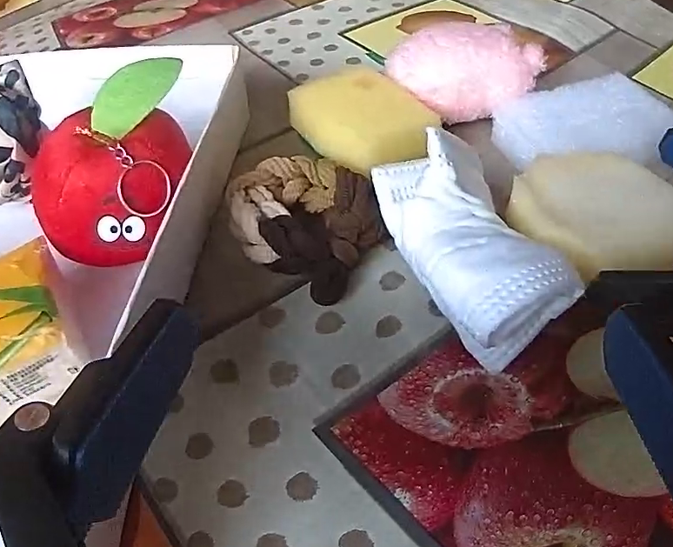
Measured from the camera, the spot at <667, 116> is 21.4 centimetres away.
The spot at <345, 526> appears at a camera distance of 13.5 centimetres.
Comparing the spot at <543, 419> with the spot at <211, 311>, the nearer to the camera is the spot at <543, 419>.
